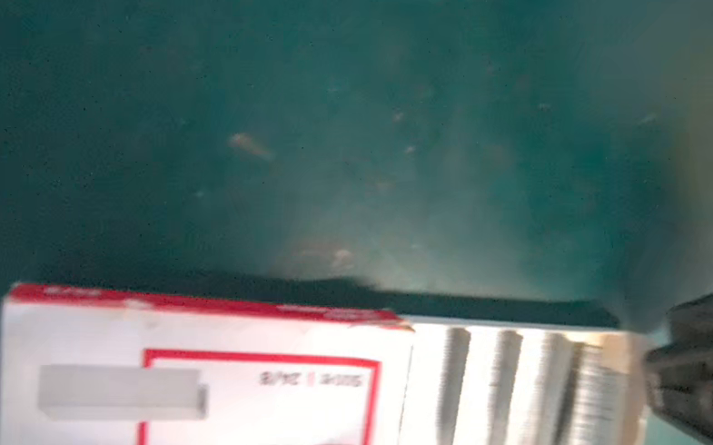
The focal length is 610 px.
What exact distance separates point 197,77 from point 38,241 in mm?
38

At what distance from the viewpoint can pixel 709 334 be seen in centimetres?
12.1

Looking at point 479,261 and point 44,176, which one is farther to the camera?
point 479,261

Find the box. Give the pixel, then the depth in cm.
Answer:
(198,424), 10.9 cm

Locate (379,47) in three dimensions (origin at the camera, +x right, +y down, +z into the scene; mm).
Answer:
(5, -31, 121)

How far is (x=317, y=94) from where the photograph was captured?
12.0 centimetres

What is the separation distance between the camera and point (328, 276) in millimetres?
125

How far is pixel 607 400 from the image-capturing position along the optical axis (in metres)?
0.137

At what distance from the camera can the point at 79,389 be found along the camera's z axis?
0.340 ft

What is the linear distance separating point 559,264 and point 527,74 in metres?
0.041

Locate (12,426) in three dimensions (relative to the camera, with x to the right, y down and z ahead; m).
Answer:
(-0.054, 0.031, 0.102)

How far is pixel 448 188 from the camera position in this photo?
129 millimetres

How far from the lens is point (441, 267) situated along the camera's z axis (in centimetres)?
13.1

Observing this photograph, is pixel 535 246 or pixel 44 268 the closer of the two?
pixel 44 268

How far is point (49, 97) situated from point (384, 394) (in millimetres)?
76

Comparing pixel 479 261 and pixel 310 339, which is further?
pixel 479 261

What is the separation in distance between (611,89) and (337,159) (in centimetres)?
6.4

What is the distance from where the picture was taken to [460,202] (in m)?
0.130
